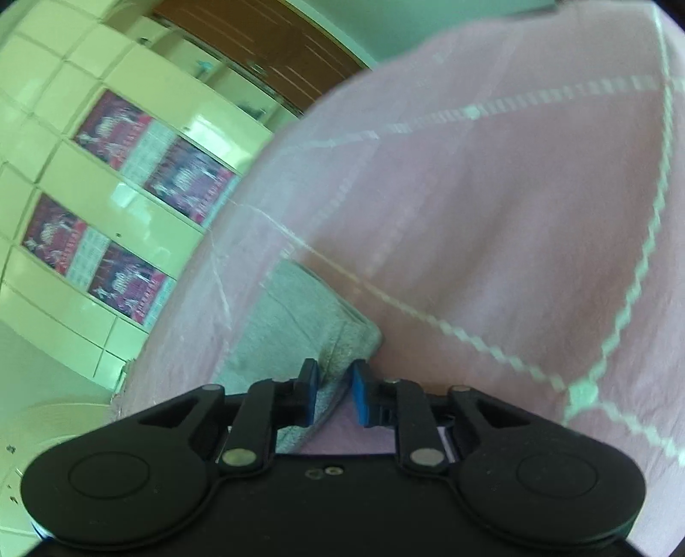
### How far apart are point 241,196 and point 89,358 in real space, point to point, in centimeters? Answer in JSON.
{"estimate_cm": 173.6}

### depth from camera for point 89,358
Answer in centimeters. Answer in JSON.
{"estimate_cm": 166.9}

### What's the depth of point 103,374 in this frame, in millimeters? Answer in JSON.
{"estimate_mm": 1740}

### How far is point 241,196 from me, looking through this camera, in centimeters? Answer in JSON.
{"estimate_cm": 91.7}

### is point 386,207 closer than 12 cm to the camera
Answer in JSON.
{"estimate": false}

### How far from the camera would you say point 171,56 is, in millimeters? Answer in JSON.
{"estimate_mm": 1598}

